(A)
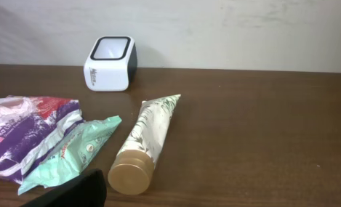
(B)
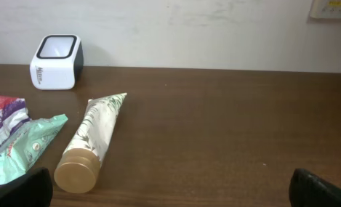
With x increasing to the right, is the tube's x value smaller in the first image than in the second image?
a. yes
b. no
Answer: b
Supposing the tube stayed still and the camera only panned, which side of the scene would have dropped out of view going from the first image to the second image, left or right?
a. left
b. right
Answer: a
